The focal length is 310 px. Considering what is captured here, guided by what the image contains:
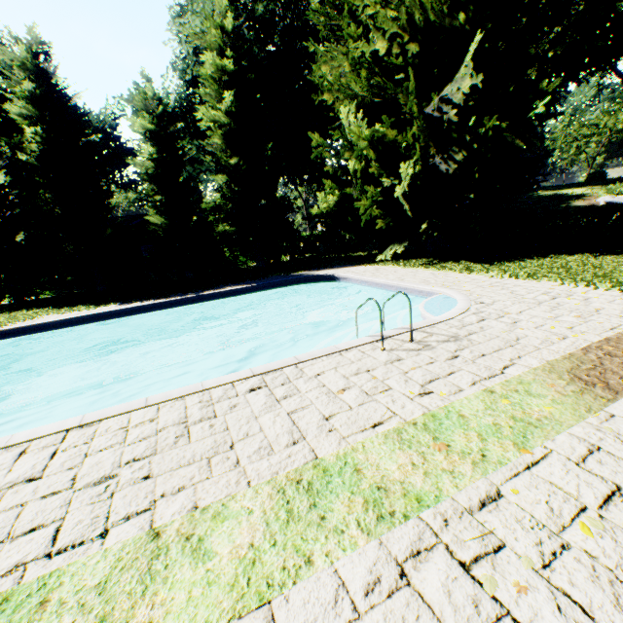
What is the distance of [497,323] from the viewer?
6.40 metres

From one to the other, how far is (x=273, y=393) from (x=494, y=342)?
399 cm

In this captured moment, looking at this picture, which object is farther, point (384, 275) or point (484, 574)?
point (384, 275)

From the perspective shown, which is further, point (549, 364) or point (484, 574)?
point (549, 364)

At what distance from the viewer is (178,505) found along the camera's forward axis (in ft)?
9.34

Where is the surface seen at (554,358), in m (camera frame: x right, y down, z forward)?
(3.66, 0.71, 4.70)

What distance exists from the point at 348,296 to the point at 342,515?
1288 cm

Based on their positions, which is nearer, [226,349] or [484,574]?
[484,574]

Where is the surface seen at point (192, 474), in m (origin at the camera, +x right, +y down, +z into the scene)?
(-1.23, 1.68, 3.21)

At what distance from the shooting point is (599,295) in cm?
745

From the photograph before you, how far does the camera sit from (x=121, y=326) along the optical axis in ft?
43.3

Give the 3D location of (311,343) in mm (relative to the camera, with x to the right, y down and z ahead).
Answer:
(-20, 1275, 12555)

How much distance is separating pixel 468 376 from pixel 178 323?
12708 mm

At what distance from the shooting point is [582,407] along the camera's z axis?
139 inches

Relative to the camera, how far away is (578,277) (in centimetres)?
917

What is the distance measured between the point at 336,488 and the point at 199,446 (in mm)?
1741

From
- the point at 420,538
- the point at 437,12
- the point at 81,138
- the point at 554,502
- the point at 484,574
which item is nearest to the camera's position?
the point at 484,574

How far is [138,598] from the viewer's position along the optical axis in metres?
2.13

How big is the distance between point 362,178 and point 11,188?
19.6 meters

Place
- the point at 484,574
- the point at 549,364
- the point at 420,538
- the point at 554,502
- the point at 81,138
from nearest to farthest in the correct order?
the point at 484,574
the point at 420,538
the point at 554,502
the point at 549,364
the point at 81,138

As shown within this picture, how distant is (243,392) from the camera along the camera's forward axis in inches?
188

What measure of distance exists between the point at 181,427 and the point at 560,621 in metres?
3.86

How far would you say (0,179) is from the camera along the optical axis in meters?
18.1
